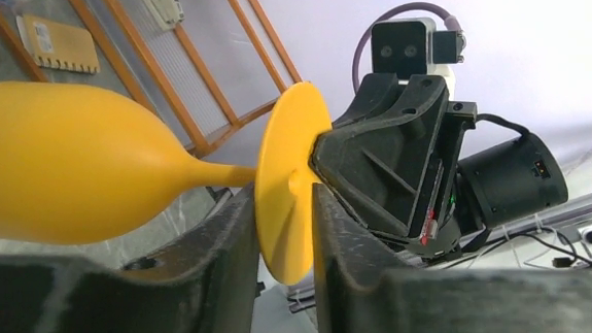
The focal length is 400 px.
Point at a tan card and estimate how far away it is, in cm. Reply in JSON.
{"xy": [58, 44], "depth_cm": 60.0}
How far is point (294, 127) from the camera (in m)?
0.150
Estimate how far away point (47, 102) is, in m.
0.145
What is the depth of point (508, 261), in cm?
80.3
